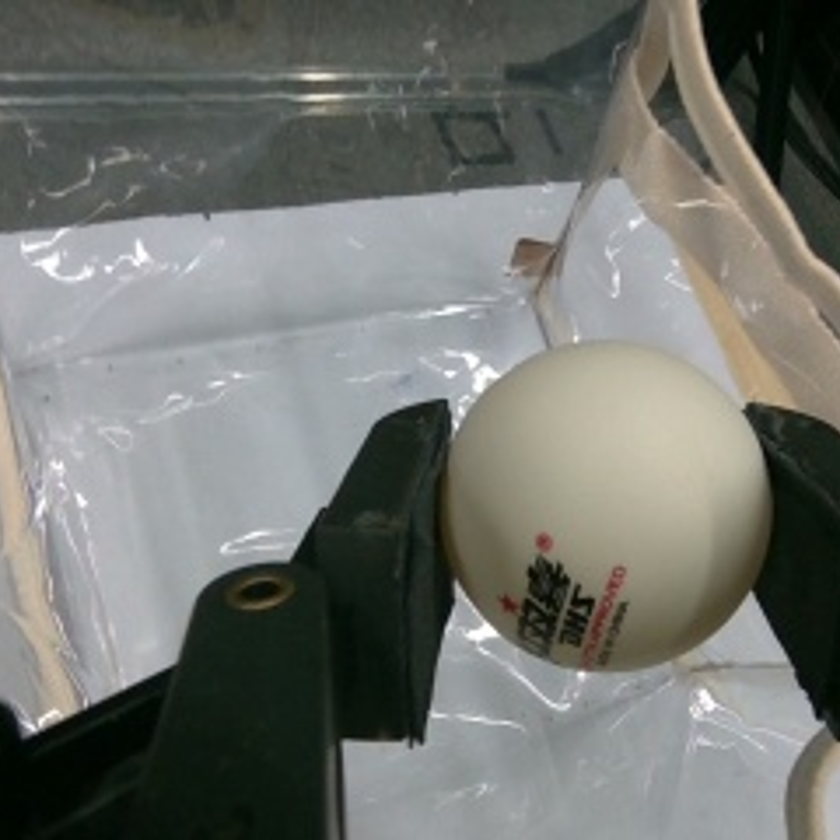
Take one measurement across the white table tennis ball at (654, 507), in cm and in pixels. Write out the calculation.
Actual size ≈ 3.6 cm
Endpoints: (446, 507), (768, 507)
Apparent size = 768 − 446 = 322 px
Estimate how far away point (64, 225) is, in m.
0.330
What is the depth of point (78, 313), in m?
0.320
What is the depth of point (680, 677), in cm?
34.2
